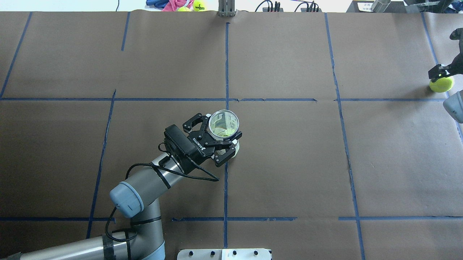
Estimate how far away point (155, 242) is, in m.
0.611
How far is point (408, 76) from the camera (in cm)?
93.7
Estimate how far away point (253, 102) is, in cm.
89.4
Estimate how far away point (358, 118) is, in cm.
87.6
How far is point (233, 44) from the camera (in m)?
0.981
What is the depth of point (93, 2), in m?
1.199
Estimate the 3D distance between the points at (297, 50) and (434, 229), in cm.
73.6
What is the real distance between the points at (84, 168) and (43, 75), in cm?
41.0
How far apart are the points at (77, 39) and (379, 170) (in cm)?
119.5
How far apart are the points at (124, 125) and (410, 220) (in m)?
0.949
